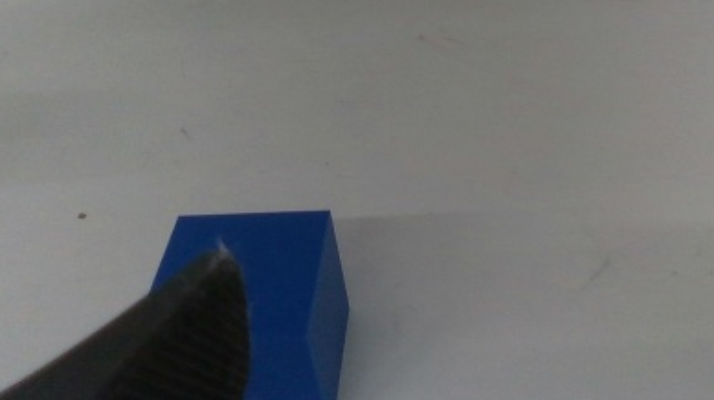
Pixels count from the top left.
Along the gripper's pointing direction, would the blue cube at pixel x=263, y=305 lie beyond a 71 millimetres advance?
Yes.
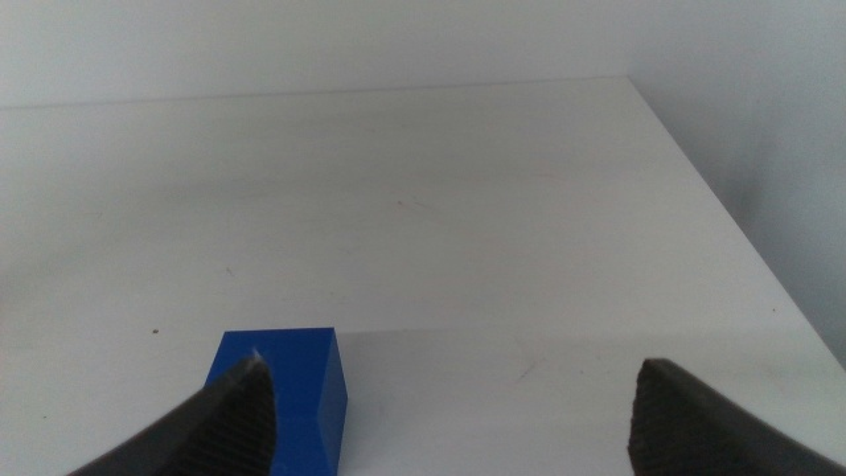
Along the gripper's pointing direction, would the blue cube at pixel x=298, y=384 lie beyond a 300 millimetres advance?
No.
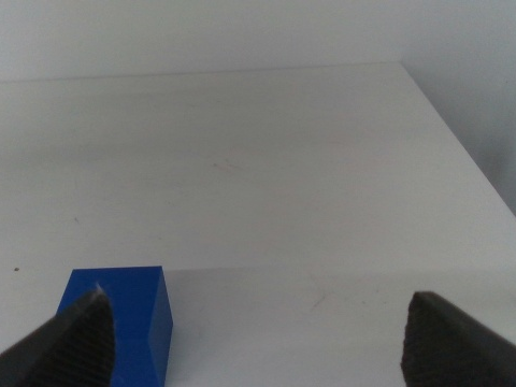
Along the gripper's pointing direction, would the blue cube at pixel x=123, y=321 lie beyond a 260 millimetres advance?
No.
